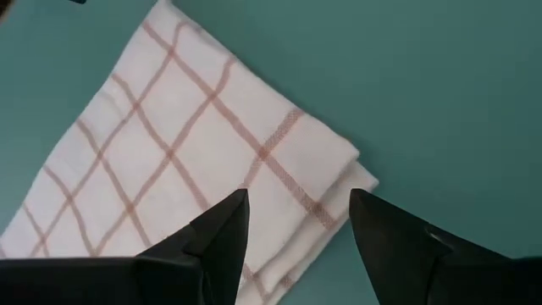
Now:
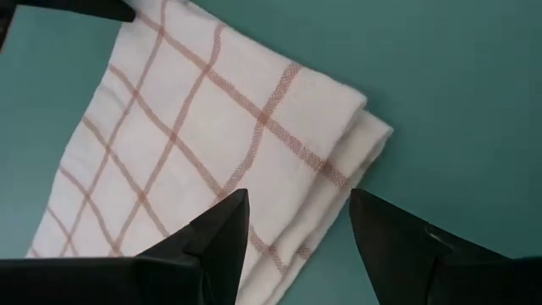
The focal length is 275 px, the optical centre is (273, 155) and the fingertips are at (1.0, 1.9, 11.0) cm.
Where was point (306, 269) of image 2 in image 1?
[287, 297]
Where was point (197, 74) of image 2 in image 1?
[202, 100]
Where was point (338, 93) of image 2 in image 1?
[334, 143]
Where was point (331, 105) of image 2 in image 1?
[328, 153]
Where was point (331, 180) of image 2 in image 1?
[320, 220]
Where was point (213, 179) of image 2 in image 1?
[206, 201]
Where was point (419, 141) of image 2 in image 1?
[399, 194]
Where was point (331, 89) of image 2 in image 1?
[329, 138]
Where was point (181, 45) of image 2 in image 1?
[189, 68]
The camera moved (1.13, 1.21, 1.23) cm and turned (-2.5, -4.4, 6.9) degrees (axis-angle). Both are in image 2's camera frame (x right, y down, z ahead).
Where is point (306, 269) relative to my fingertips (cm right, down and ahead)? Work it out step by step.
Same point in image 1: (287, 297)
Lens distortion: small
Corrected for the turn = (287, 297) rotated by (2.5, 4.4, -6.9) degrees = (324, 279)
Shift in x = 324 - 306 = 18 px
Pixels from centre = 324 - 273 = 51 px
Depth = (focal length * move right - pixels from centre * move ahead) / shift = (275 * 1.13 - 51 * 1.23) / 18 = (310.75 - 62.73) / 18 = 248.02 / 18 = 13.8 cm
Right of the camera = (x - centre x) * depth / focal length = (306 - 273) * 13.8 / 275 = 1.7 cm
Down from the camera = (y - centre y) * depth / focal length = (269 - 155) * 13.8 / 275 = 5.7 cm
Offset = (right, down, depth) - fingertips = (1.7, 5.7, 13.8) - (1.0, 1.9, 11.0) = (0.7, 3.8, 2.8) cm
Would the fingertips close on that exact spot? no
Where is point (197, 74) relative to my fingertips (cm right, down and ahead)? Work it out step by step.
Same point in image 1: (202, 100)
Lens distortion: small
Corrected for the turn = (202, 100) rotated by (2.5, 4.4, -6.9) degrees = (217, 96)
Shift in y = 96 - 74 = 22 px
Pixels from centre = 96 - 155 = -59 px
Depth = (focal length * move down - pixels from centre * move ahead) / shift = (275 * 1.21 - (-59) * 1.23) / 22 = (332.75 - (-72.57)) / 22 = 405.32 / 22 = 18.4 cm
Right of the camera = (x - centre x) * depth / focal length = (197 - 273) * 18.4 / 275 = -5.1 cm
Down from the camera = (y - centre y) * depth / focal length = (74 - 155) * 18.4 / 275 = -5.4 cm
Offset = (right, down, depth) - fingertips = (-5.1, -5.4, 18.4) - (1.0, 1.9, 11.0) = (-6.1, -7.3, 7.4) cm
Would the fingertips close on that exact spot? no
